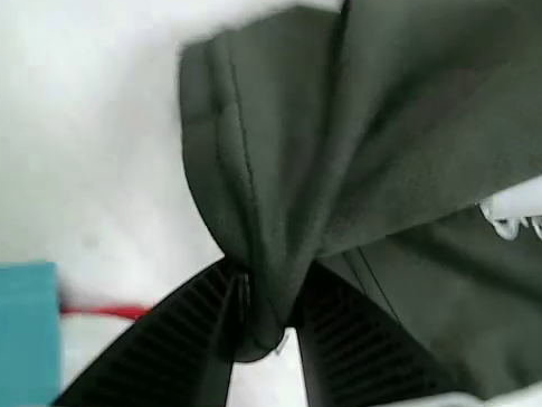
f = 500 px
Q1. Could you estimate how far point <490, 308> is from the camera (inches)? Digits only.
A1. 7.9

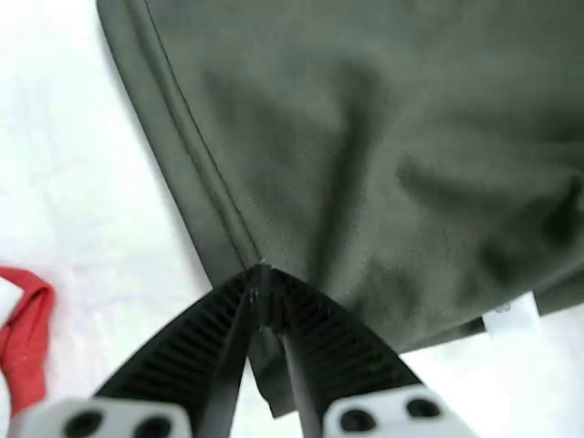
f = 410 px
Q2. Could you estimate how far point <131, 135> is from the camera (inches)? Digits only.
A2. 6.3

